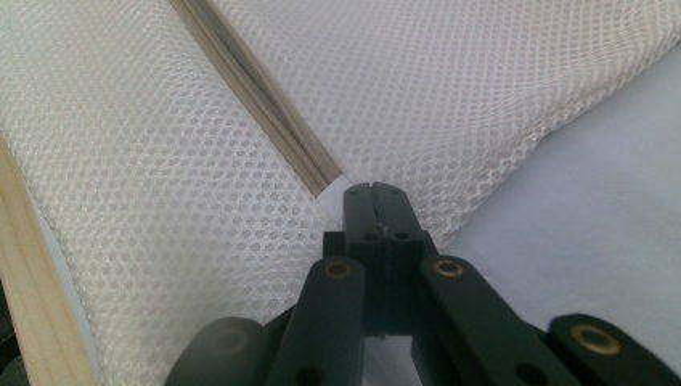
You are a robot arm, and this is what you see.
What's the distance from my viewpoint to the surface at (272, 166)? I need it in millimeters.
100 millimeters
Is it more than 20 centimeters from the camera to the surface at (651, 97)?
nope
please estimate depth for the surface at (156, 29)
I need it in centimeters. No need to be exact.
14 centimeters
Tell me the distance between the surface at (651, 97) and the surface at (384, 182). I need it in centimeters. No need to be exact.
13 centimeters
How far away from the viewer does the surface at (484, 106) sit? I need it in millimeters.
120 millimeters
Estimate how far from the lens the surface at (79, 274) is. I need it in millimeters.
86 millimeters
